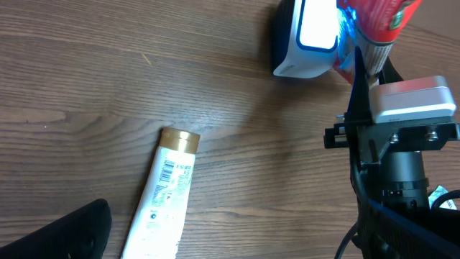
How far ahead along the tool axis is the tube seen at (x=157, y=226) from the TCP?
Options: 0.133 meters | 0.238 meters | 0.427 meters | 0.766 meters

0.133 meters

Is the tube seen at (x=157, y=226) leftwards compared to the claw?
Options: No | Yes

Yes

